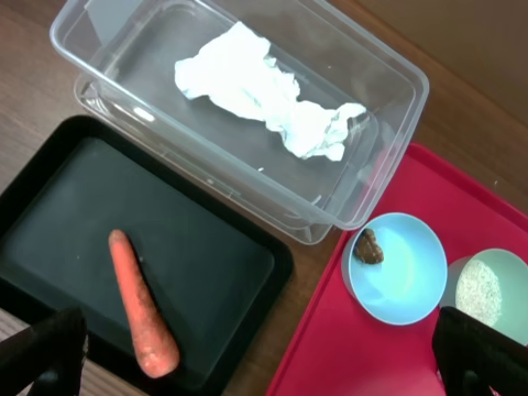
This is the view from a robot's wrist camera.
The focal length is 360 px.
- gripper translation to the tissue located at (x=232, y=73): 3.4 centimeters to the left, then 2.4 centimeters up, then 34.2 centimeters forward.
- lateral correction for the small blue bowl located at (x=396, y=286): Right.
- approach-axis distance from fingertips to the small blue bowl: 26.8 centimeters.
